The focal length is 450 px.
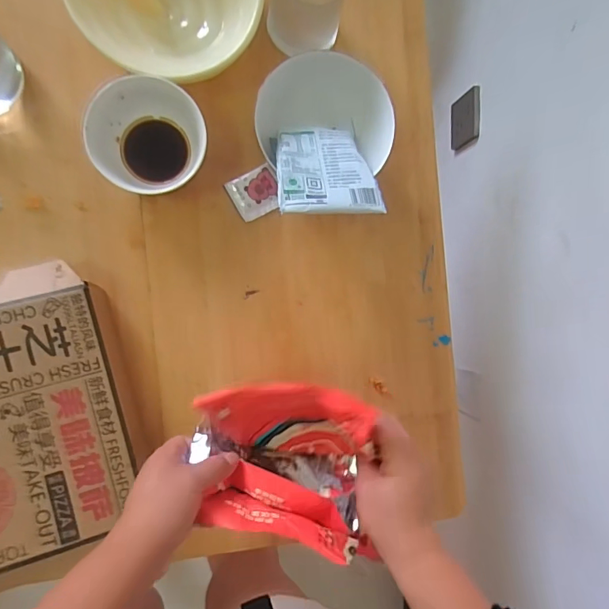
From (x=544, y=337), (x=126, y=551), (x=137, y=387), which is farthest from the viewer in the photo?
(x=544, y=337)

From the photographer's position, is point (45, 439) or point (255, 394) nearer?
point (255, 394)

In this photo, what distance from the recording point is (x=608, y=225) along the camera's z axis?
0.489 meters

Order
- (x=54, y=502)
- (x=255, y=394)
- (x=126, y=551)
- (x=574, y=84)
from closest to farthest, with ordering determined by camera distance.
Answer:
(x=126, y=551) < (x=255, y=394) < (x=54, y=502) < (x=574, y=84)

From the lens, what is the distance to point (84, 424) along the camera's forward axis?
17.19 inches

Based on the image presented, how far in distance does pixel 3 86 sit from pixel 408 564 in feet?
1.898

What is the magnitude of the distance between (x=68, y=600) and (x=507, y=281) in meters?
0.635

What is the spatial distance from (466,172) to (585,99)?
27.3 cm

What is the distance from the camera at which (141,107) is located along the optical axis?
0.465 m

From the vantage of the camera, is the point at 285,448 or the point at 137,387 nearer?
the point at 285,448

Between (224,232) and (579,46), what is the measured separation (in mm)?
470

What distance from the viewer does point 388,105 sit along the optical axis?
0.443 metres

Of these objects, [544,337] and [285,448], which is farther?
[544,337]

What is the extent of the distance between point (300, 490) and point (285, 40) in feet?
1.509

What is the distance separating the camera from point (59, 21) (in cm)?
48.0

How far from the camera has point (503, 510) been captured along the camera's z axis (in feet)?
2.254

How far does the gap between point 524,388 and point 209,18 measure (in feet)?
2.016

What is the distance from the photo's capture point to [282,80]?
0.438 meters

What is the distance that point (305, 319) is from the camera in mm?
512

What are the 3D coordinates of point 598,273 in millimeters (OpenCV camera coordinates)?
(329, -34, 503)

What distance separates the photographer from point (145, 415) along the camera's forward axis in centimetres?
48.9

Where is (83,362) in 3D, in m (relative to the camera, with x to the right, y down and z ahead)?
(-0.214, 0.056, 0.436)

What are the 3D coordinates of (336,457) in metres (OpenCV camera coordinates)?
(0.031, 0.149, 0.437)
